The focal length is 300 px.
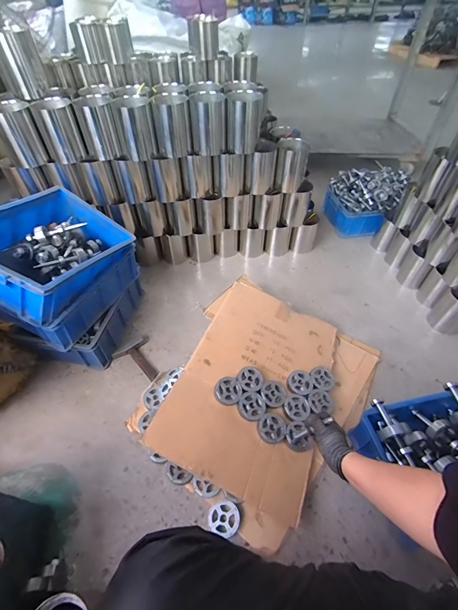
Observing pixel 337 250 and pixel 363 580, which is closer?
pixel 363 580

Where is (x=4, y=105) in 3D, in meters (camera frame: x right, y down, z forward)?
(-0.714, -0.636, 0.957)

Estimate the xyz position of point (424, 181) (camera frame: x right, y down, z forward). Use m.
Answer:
(0.789, -0.498, 1.212)

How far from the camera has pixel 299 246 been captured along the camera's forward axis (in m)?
1.47

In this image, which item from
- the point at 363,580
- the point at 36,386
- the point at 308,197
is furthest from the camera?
the point at 308,197

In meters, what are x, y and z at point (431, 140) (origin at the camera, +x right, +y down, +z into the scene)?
(1.262, -1.023, 1.876)

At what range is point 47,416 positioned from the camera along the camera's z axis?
36.92 inches

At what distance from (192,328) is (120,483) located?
557mm

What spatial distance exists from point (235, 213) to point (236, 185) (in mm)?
127

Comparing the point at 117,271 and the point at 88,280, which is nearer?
the point at 88,280

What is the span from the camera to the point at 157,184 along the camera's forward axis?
115.5 cm

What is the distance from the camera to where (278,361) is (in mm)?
981

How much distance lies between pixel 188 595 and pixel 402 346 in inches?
41.96

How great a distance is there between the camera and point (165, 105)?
97.7cm

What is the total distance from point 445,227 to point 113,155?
50.29 inches

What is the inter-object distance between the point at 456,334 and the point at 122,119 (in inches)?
55.07

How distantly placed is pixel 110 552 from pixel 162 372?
18.64 inches

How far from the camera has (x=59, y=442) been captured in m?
0.90

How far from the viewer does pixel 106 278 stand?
0.96m

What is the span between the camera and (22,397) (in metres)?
0.98

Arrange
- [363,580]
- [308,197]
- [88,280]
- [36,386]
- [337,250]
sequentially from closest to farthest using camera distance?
[363,580] < [88,280] < [36,386] < [308,197] < [337,250]

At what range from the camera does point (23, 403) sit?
96.5 cm

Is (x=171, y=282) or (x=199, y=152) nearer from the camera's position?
(x=199, y=152)
